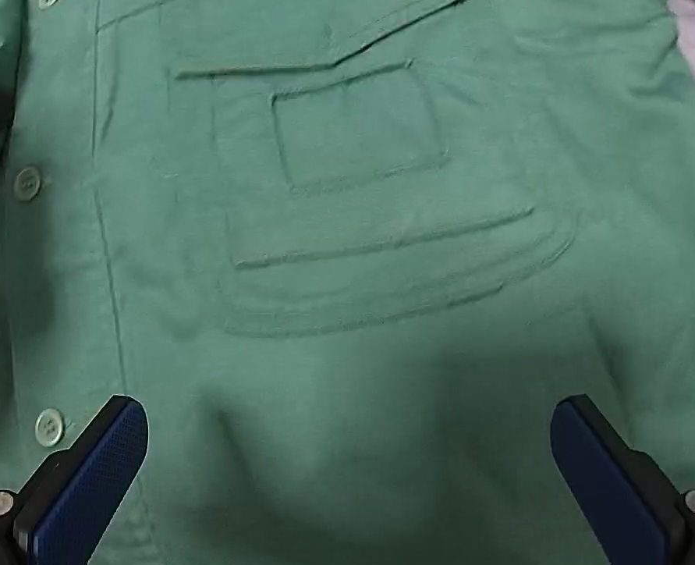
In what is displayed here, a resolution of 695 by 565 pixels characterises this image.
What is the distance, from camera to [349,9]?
6.36 inches

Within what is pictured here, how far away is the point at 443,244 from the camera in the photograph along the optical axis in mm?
150

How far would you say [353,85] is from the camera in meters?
0.162

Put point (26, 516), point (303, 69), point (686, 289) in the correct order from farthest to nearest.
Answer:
point (303, 69) > point (686, 289) > point (26, 516)

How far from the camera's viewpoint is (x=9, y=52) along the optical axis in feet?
0.584

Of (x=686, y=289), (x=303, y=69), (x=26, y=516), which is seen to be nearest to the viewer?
(x=26, y=516)

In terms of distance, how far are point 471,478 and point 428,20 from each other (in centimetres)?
16.1

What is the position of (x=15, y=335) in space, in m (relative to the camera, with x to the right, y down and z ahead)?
(-0.147, 0.025, 0.176)

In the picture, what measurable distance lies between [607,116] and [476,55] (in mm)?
52

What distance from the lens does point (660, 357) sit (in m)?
0.134

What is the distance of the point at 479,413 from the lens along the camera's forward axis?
0.143 meters

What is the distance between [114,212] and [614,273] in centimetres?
18.2

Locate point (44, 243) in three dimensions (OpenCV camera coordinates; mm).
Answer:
(-128, -15, 175)

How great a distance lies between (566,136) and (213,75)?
0.132 metres

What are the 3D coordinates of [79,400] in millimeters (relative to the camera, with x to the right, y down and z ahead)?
(-106, 48, 166)

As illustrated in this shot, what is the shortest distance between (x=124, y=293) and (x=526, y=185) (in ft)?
0.483

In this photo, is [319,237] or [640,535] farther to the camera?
[319,237]

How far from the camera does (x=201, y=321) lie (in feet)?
0.522

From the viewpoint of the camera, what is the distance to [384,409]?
147 millimetres

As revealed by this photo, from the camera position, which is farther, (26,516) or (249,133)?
(249,133)

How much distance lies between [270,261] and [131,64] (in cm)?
10.7

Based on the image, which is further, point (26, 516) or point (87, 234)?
point (87, 234)

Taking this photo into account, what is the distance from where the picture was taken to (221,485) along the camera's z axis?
0.488 ft
